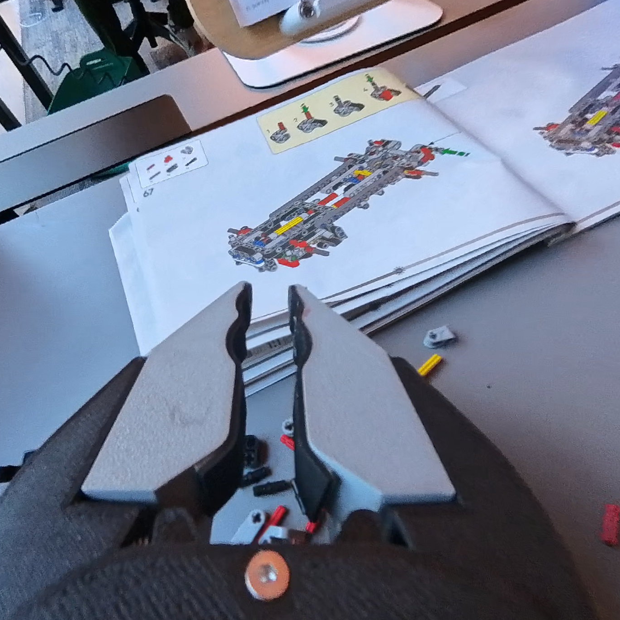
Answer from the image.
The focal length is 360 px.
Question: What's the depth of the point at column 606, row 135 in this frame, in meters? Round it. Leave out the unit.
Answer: 0.28

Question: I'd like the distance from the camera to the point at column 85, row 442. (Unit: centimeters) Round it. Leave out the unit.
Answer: 7

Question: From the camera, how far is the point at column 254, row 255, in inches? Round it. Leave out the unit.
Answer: 9

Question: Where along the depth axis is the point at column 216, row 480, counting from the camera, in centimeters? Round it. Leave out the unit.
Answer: 7

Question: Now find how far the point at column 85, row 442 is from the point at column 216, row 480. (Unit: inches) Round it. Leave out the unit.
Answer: 1

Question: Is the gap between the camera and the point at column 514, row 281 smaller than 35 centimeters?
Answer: Yes

